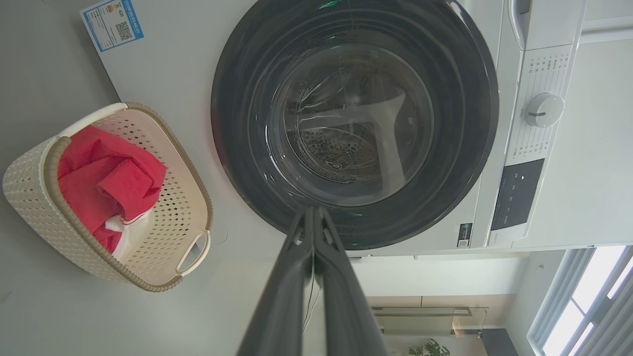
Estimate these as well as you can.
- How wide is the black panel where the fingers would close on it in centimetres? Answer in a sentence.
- The black panel is roughly 6.4 centimetres across.
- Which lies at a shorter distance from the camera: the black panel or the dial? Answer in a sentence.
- The nearer to the camera, of the black panel and the dial, is the dial.
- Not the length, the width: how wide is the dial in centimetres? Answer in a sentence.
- The width of the dial is 4.9 centimetres.
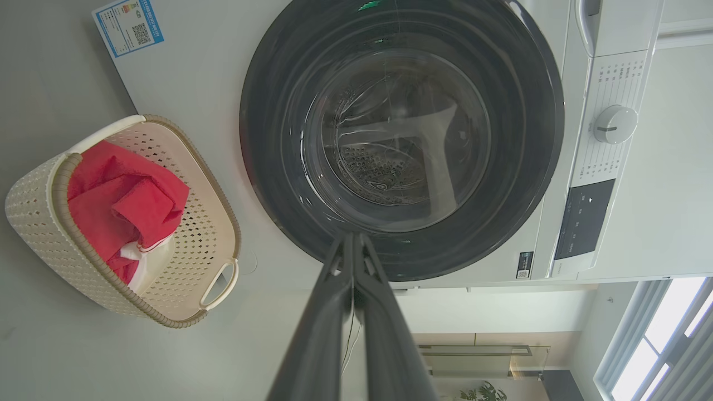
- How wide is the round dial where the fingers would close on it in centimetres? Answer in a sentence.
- The round dial is roughly 4.9 centimetres across.
